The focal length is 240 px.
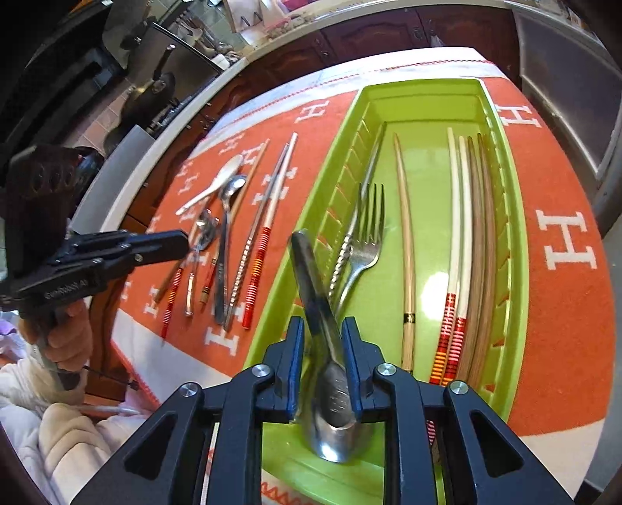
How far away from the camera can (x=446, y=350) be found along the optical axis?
114 millimetres

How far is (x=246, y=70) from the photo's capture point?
2.350 feet

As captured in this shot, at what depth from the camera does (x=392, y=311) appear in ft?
0.461

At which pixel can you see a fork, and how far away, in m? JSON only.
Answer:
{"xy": [367, 241], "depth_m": 0.167}

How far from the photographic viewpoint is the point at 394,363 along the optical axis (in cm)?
12.7

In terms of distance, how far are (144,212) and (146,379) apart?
460mm

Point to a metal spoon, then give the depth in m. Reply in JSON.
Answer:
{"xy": [331, 388], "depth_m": 0.093}

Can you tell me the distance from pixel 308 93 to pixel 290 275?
1.260 ft

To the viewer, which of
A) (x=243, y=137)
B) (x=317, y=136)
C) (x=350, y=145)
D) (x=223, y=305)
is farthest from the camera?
(x=243, y=137)

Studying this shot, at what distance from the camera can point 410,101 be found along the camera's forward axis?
18.5 centimetres

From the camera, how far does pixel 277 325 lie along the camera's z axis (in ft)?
0.434

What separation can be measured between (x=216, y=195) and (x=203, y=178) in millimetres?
107

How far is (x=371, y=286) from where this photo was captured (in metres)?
0.155

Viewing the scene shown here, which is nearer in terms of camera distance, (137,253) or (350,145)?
(137,253)

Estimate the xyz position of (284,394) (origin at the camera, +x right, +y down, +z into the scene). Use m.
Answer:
(-0.012, 0.042, 0.069)

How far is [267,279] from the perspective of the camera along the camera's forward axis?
0.199 meters

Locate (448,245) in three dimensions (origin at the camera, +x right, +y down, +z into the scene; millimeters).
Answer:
(83, -14, 140)

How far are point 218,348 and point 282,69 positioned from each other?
108.0 cm

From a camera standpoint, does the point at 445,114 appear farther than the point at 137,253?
Yes

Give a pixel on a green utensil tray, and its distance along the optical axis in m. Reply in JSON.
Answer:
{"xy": [517, 248], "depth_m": 0.084}
